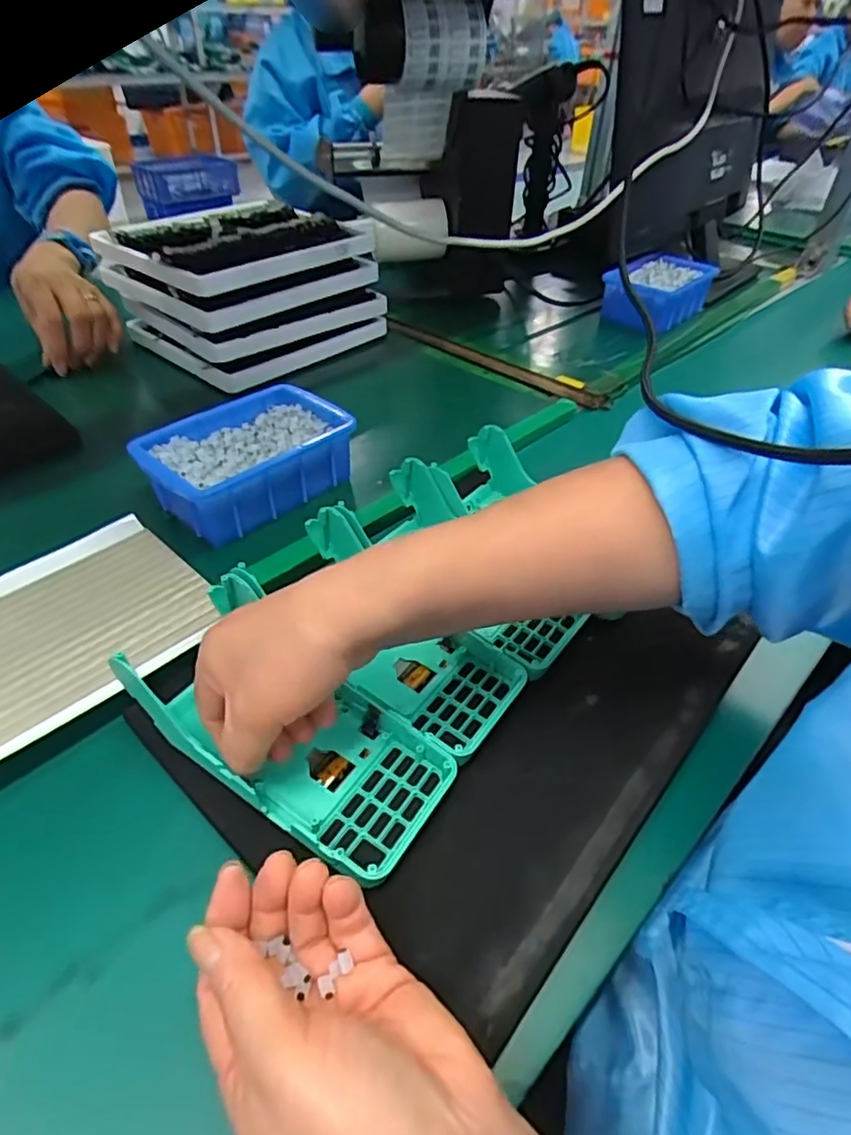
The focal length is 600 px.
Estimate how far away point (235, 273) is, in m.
0.622
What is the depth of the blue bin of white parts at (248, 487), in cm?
47.0
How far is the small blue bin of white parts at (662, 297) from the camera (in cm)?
78.3
